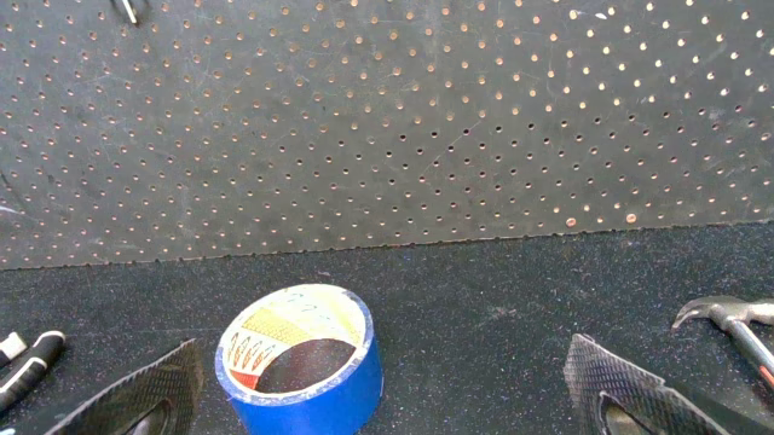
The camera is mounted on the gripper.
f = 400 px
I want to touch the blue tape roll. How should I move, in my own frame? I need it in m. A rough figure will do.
0.03 left; 0.11 down; 0.06 forward

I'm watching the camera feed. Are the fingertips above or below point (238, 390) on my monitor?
above

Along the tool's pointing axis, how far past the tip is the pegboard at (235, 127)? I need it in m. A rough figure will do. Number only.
0.25

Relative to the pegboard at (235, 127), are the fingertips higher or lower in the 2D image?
lower

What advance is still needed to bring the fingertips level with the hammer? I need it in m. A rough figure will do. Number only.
0.12

